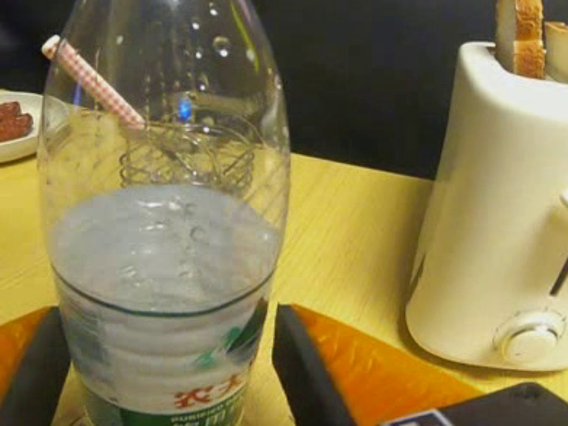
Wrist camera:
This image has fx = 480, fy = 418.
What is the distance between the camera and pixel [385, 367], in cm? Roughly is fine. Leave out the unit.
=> 12
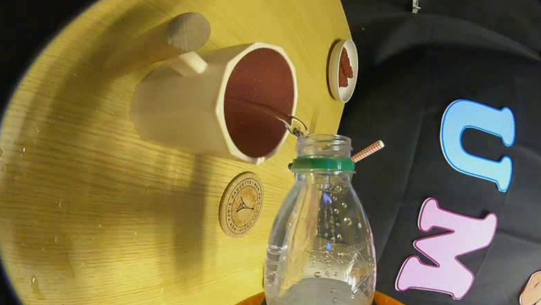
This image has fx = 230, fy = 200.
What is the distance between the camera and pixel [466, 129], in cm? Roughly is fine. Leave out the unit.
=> 54
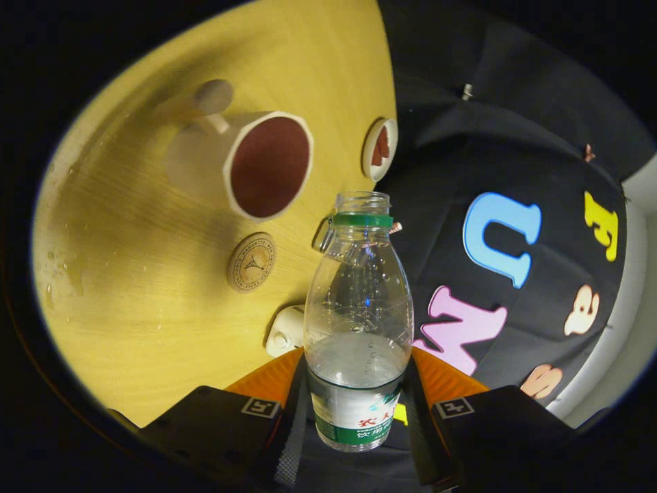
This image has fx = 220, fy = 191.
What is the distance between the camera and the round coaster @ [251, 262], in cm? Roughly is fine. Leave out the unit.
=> 33
